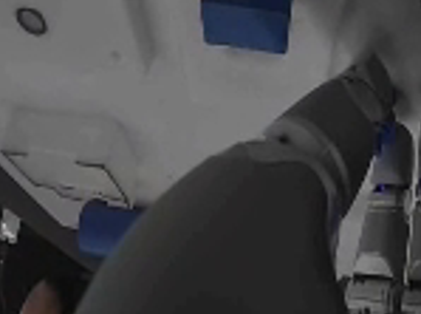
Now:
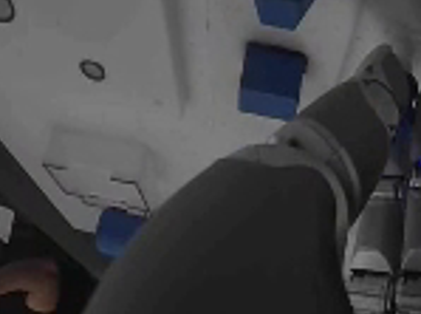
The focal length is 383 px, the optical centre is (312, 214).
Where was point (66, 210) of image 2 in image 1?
[47, 204]
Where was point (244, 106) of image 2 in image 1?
[213, 35]
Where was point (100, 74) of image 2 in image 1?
[41, 26]
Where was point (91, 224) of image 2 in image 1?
[74, 220]
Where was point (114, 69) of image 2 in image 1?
[55, 16]
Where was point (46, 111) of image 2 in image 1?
[1, 89]
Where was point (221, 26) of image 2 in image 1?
out of view
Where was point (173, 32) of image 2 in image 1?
out of view
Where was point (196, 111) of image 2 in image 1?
[166, 67]
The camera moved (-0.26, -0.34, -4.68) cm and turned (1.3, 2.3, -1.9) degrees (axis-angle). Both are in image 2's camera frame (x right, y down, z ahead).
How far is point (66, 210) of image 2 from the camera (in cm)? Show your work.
Match in image 1: (47, 204)
Lens distortion: too large to triangulate
Depth by eye ≈ 32.8 cm
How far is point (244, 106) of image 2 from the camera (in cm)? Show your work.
Match in image 1: (213, 35)
Lens distortion: too large to triangulate
Depth by eye ≈ 13.4 cm
